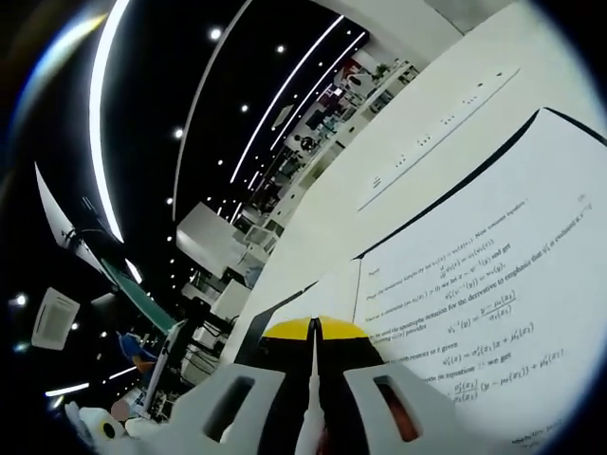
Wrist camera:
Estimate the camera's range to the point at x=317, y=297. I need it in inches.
8.1in.

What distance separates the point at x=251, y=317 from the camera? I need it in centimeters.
40.7cm.

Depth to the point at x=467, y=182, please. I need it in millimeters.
109mm.

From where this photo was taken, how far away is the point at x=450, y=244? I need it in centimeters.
9.3cm.

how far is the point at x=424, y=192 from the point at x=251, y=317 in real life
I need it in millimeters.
410mm.

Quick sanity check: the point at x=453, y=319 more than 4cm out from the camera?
Yes.

